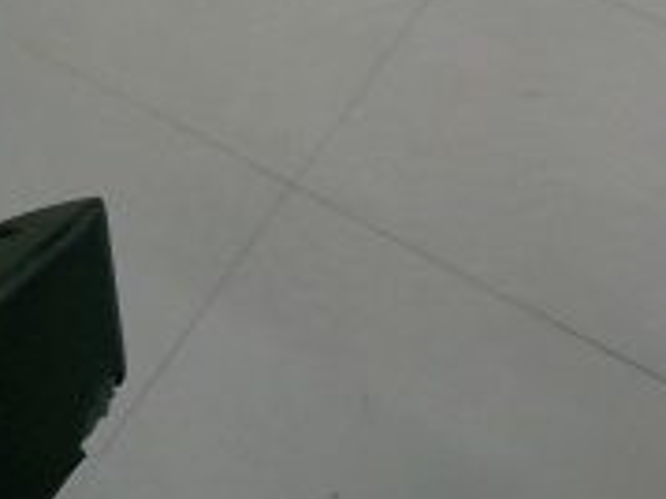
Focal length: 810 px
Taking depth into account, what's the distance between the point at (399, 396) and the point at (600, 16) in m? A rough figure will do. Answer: 0.12 metres
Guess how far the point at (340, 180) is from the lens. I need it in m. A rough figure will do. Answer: 0.21 metres
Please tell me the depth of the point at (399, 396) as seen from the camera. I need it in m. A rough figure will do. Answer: 0.19 metres
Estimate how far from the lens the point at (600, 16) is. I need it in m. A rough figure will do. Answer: 0.22 metres
